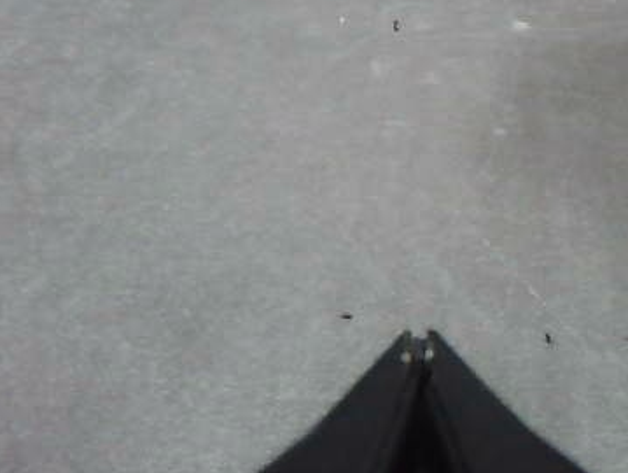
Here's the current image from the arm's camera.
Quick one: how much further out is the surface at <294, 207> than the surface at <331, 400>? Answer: 0.08 m
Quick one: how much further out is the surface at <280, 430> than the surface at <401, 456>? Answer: 0.15 m
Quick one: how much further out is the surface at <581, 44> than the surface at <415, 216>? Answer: 0.12 m
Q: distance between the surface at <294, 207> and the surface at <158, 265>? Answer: 0.06 m
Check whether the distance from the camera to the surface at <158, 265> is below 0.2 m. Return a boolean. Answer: false
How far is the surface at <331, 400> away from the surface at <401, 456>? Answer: 0.16 m
